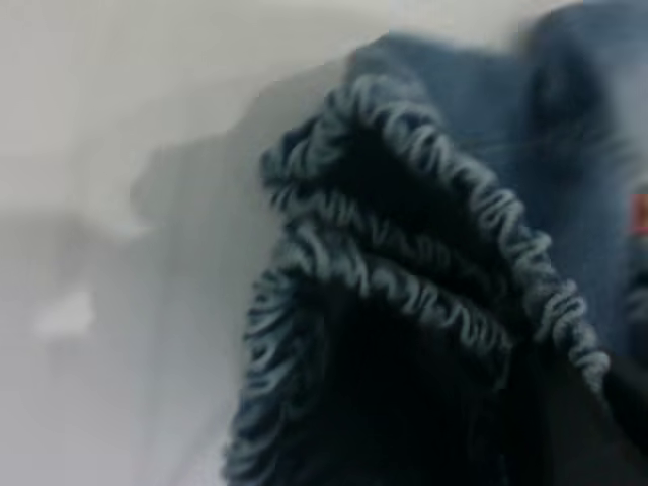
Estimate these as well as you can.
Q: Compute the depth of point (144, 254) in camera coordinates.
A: roughly 22.1 centimetres
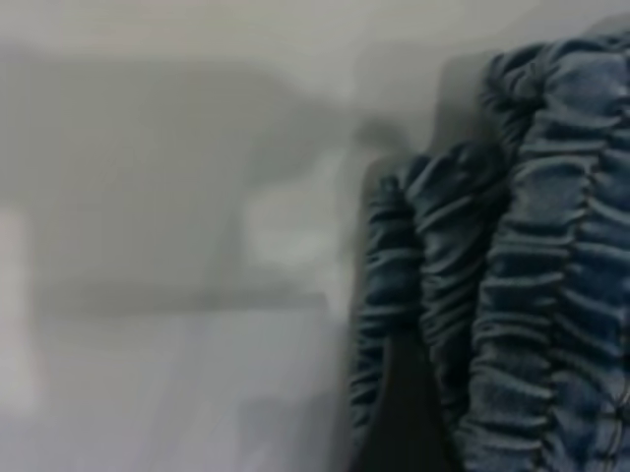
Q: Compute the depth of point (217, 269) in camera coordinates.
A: roughly 15.3 centimetres
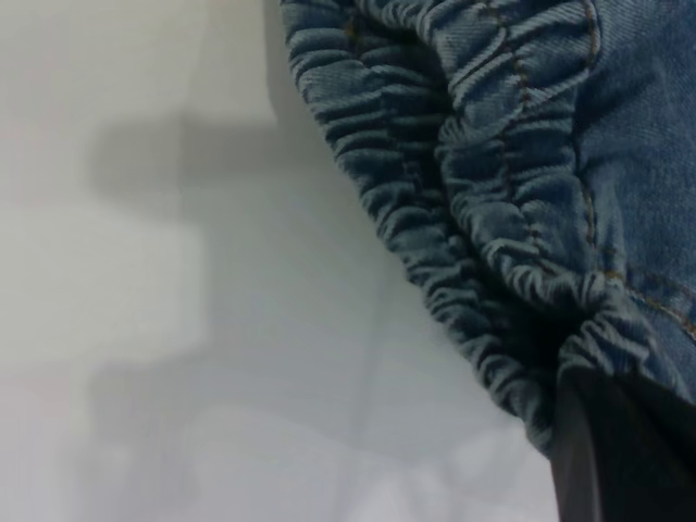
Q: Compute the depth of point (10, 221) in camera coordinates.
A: roughly 20.6 centimetres
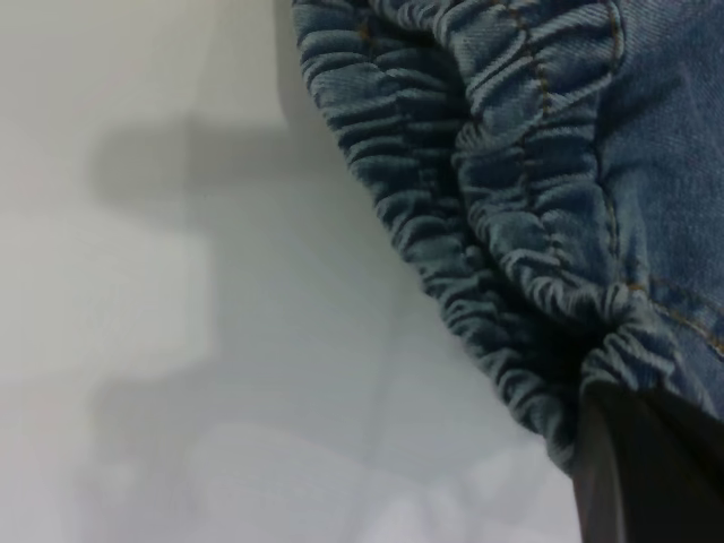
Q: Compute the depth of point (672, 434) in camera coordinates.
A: roughly 10.3 centimetres
